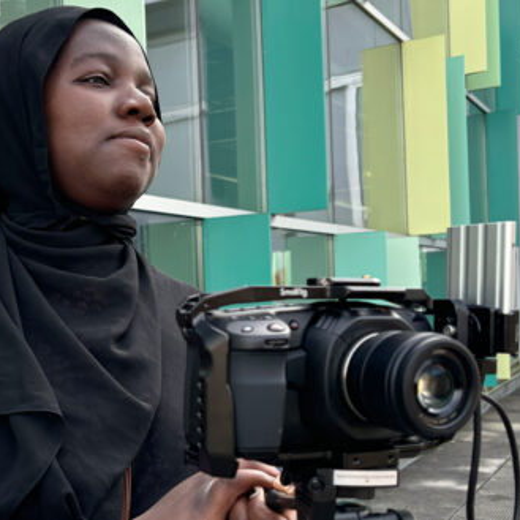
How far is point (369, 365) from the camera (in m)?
0.857
